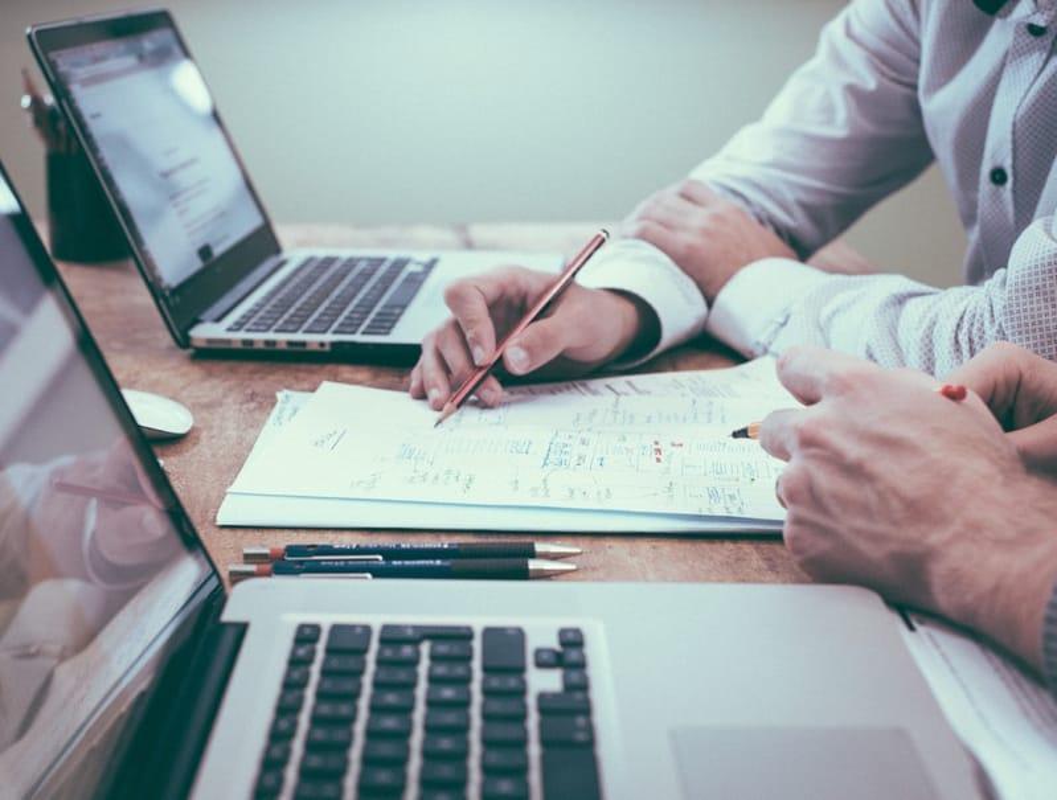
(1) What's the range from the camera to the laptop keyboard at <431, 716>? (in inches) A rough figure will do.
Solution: The laptop keyboard at <431, 716> sits about 18 inches away.
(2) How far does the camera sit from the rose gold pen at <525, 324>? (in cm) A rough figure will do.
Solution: 71 centimetres.
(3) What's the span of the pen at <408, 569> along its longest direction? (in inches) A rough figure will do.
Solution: Approximately 6 inches.
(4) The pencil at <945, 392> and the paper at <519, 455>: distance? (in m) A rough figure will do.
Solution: Around 0.20 metres.
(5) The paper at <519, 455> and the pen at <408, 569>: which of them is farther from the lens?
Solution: Probably the paper.
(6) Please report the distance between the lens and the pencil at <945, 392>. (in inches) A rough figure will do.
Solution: I'd say 22 inches.
